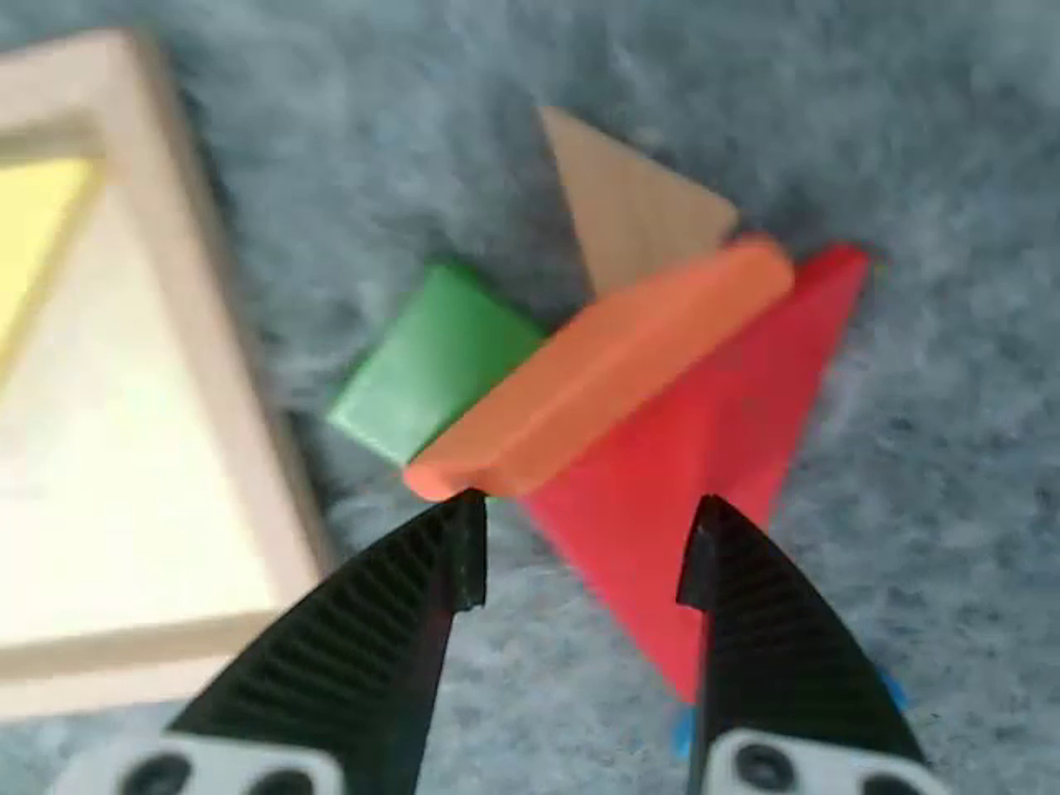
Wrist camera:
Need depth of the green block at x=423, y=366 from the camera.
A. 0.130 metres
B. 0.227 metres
A
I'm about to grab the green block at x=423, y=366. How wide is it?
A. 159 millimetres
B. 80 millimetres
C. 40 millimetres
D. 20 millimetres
D
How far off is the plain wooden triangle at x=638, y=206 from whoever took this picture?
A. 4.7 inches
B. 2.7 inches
A
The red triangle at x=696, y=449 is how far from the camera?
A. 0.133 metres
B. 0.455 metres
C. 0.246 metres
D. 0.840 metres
A
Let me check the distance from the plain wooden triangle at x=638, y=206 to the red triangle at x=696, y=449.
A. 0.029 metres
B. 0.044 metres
B
